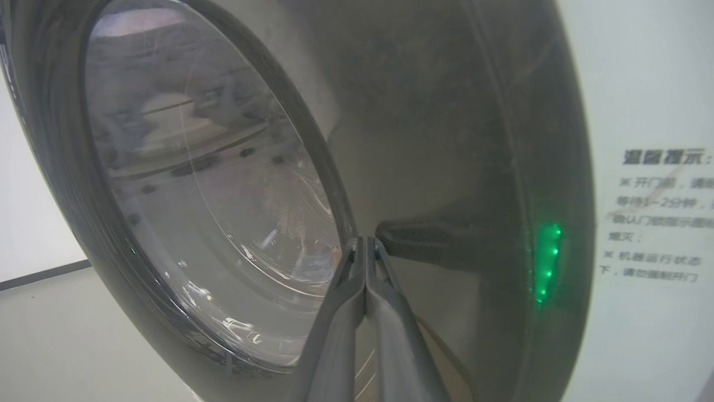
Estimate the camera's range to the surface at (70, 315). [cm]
85
